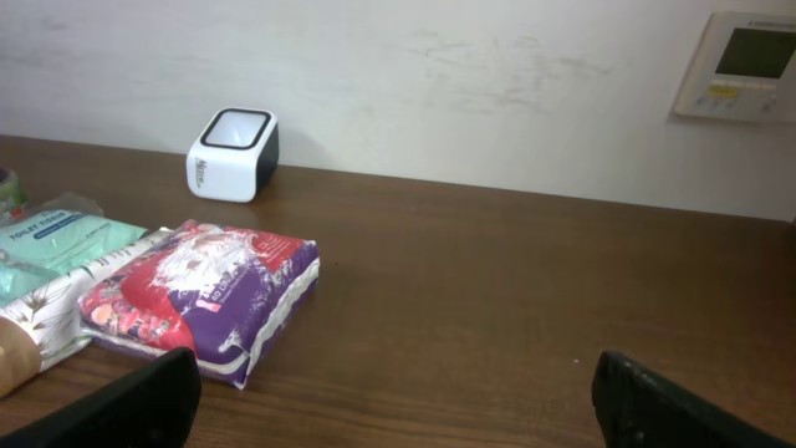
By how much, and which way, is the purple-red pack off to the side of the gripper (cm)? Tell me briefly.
About 13.0 cm left, I think.

